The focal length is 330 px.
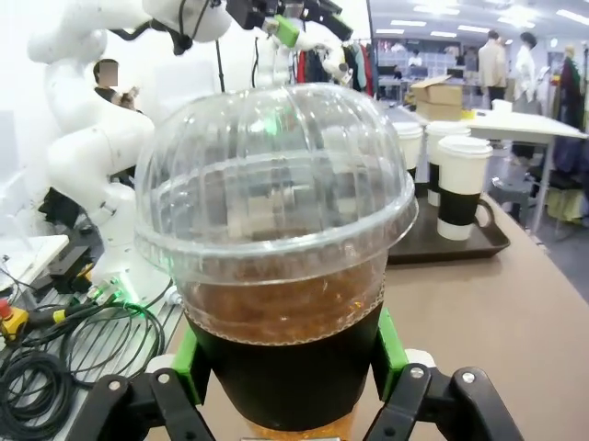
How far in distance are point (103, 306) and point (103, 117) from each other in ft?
1.290

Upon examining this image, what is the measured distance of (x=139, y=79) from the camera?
96.66 inches

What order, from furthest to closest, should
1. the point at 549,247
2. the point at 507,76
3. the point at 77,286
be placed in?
1. the point at 507,76
2. the point at 549,247
3. the point at 77,286

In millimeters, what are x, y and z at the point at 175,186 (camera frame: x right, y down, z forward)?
(-31, -11, 81)

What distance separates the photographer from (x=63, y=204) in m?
2.102

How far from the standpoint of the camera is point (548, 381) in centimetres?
26.4

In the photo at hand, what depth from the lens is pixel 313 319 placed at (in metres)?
0.087

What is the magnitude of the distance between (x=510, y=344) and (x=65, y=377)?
70.3 cm

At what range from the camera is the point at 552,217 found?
91.36 inches

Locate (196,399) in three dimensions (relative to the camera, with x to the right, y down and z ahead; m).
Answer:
(-0.034, 0.059, 0.102)

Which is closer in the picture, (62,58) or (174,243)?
(174,243)

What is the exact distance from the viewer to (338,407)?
115 mm

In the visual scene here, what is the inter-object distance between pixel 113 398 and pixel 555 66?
19.023ft

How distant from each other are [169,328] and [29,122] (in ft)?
8.390

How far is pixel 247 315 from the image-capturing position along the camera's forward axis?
3.35 inches

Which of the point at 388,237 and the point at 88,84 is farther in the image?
the point at 88,84

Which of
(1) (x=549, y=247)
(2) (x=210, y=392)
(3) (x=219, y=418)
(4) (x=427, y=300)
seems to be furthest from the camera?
(1) (x=549, y=247)

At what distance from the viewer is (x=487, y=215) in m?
0.590

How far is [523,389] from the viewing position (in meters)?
0.268

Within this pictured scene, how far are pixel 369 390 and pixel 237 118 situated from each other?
31.7 centimetres

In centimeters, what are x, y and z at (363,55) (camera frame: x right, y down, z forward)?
(83.3, -212.0, 362.0)

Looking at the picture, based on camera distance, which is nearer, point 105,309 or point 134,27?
point 134,27

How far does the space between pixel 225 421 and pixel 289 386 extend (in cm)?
24.7
